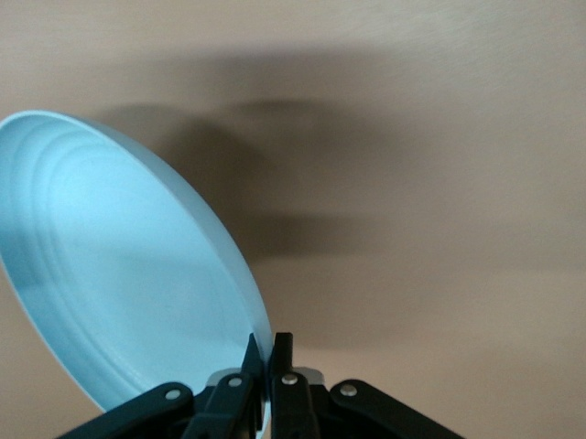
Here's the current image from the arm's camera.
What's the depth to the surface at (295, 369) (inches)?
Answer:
5.1
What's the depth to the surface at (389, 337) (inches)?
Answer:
11.4
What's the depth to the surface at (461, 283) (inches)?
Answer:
10.3
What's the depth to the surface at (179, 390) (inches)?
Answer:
4.3
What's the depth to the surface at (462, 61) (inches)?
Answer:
7.9
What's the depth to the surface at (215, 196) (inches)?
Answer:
10.2
